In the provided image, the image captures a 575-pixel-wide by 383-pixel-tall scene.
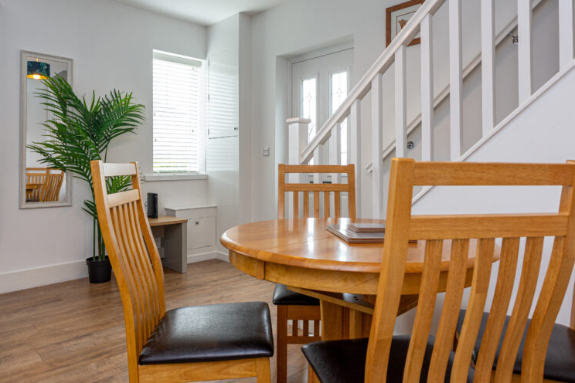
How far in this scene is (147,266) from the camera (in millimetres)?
1386

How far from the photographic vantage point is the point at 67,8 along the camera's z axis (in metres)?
3.54

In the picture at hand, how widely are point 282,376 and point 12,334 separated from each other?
5.95ft

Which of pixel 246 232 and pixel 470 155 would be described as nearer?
pixel 246 232

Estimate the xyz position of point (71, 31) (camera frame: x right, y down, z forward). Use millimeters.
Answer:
(-2021, -1500, 3566)

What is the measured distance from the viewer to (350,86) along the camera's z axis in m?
3.66

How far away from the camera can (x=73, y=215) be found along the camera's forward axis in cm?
364

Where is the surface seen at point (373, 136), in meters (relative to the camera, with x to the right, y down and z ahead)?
(0.47, -0.30, 2.17)

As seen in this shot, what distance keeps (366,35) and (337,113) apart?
1.38 m

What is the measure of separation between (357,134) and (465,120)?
0.96 m

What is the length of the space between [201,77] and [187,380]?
13.4ft

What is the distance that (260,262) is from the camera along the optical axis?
114cm

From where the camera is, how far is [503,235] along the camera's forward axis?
757mm

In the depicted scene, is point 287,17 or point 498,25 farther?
point 287,17

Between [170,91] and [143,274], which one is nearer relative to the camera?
[143,274]

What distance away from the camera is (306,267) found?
102 centimetres

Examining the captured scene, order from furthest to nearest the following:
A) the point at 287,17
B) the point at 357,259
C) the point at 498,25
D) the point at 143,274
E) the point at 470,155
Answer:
the point at 287,17 → the point at 498,25 → the point at 470,155 → the point at 143,274 → the point at 357,259

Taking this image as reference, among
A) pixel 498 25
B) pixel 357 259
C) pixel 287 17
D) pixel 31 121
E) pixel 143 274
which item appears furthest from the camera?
pixel 287 17

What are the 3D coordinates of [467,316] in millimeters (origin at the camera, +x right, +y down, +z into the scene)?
(339, 235, 768)

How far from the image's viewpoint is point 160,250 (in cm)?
414

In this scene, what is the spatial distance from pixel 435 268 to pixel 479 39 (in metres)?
2.51

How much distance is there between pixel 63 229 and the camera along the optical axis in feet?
11.7

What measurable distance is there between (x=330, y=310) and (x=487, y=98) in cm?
113
